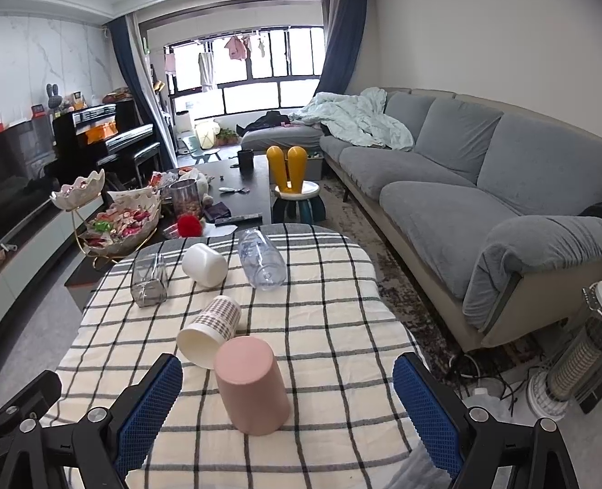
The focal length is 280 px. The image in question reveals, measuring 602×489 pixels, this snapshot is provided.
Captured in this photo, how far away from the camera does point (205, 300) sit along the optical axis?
1.531 ft

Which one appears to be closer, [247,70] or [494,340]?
[494,340]

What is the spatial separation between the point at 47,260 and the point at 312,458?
2.004 meters

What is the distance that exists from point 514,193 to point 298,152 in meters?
1.077

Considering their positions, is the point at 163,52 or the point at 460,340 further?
the point at 163,52

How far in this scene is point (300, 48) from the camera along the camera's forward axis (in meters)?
3.937

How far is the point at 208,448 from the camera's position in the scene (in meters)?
0.244

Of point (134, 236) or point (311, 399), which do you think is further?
point (134, 236)

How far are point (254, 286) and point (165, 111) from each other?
4559mm

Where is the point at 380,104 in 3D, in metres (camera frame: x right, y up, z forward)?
(0.772, 1.379, 2.423)

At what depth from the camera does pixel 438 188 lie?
114.9cm

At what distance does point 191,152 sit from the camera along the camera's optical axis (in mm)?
2886

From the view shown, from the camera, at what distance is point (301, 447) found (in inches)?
9.81

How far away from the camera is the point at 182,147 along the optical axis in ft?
12.709

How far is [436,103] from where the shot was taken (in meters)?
1.710

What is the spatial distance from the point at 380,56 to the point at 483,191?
2.639m

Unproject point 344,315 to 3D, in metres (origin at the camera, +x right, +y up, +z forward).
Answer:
(0.068, -0.110, 0.425)

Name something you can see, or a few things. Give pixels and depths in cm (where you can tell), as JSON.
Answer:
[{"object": "grey sofa", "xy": [489, 193], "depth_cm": 118.6}, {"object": "heater", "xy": [585, 353]}, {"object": "wide window", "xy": [246, 78]}, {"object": "checked table", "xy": [320, 330], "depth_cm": 40.2}]
